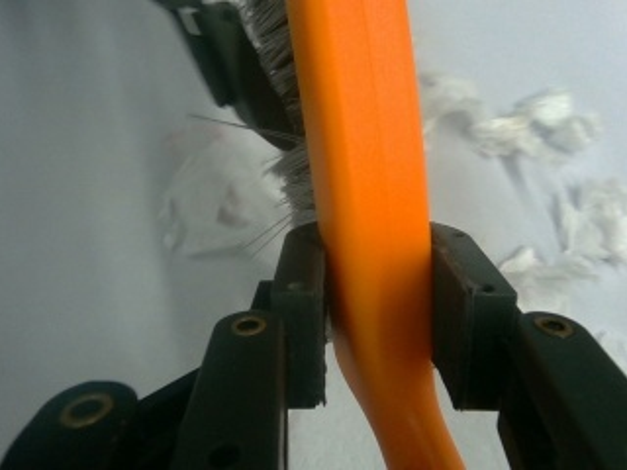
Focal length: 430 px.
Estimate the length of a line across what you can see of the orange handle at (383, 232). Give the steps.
Physical span: about 2.1 cm
Edge pixels: (324, 241), (427, 226)
Span in the image = sqrt((427 - 324)^2 + (241 - 226)^2) = 104 px
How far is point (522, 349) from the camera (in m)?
0.067
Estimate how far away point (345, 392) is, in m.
0.187
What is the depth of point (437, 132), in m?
0.244
